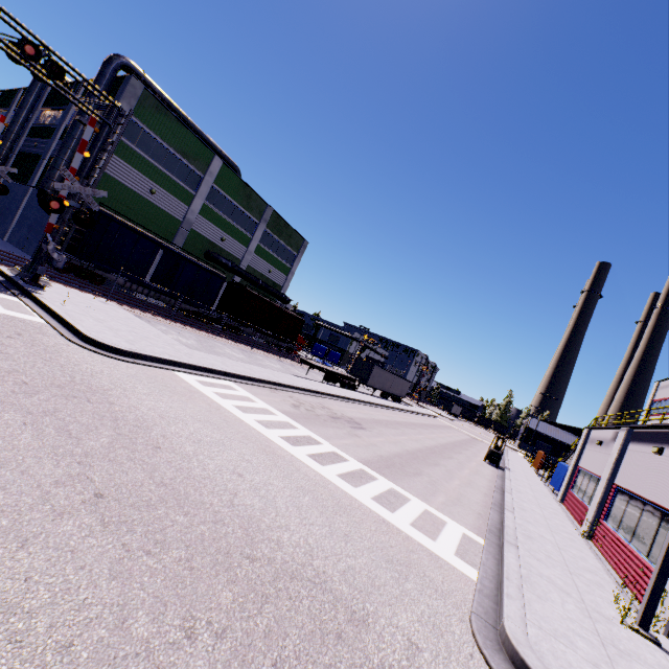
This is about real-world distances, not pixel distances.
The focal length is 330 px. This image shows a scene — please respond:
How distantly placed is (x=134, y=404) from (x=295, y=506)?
432 cm

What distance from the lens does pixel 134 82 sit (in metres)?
24.2

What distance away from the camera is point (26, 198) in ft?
90.4

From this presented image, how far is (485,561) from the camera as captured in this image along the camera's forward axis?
24.1 ft

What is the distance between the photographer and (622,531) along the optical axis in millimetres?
11758

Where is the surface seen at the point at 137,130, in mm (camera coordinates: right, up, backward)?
(-15113, 15674, -25656)

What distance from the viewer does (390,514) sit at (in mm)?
7762

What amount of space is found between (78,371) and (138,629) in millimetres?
6904

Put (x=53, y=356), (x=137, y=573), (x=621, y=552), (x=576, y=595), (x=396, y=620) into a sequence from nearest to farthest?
1. (x=137, y=573)
2. (x=396, y=620)
3. (x=576, y=595)
4. (x=53, y=356)
5. (x=621, y=552)

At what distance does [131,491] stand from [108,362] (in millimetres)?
6359

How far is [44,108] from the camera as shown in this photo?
104 feet

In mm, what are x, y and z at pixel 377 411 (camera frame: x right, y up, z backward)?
(3597, -6370, -27734)

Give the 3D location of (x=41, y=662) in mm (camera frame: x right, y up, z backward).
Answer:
(-2101, -2348, -2396)

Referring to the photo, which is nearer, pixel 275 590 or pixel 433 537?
pixel 275 590

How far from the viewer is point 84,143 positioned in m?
14.2

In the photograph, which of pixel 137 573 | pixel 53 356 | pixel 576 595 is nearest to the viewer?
pixel 137 573

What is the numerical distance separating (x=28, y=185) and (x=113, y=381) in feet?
101

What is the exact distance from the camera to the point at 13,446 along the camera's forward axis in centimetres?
445

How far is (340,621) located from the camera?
3.98m

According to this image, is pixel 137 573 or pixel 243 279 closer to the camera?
pixel 137 573

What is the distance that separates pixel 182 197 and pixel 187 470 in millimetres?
30400

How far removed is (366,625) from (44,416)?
18.9 feet

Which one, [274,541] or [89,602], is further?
[274,541]
